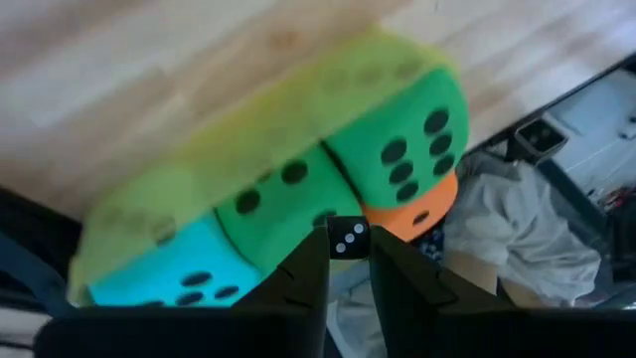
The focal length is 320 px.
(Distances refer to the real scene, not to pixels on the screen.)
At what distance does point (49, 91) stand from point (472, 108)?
1.143ft

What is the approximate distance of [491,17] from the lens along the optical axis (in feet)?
0.832

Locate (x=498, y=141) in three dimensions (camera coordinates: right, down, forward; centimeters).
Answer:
(22.7, -5.2, 40.9)

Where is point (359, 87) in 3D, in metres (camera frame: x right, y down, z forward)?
(0.021, -0.053, 0.178)

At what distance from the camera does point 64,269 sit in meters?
0.200

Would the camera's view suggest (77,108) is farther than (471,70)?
No

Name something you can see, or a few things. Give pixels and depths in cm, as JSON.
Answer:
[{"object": "tiny dark die", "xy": [348, 239], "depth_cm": 9.9}]

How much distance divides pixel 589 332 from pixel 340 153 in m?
0.149

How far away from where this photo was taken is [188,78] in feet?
0.600

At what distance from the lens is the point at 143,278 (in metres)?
0.175

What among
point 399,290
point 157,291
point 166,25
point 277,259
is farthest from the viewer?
point 277,259

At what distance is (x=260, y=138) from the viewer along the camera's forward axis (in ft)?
0.656

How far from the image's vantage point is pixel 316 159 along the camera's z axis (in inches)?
7.47

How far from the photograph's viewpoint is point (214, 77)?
0.621 feet

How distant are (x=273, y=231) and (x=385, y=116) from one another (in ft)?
0.293

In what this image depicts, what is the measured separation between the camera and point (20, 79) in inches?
5.85

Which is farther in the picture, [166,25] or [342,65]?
[342,65]

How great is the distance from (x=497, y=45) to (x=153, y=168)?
296 mm
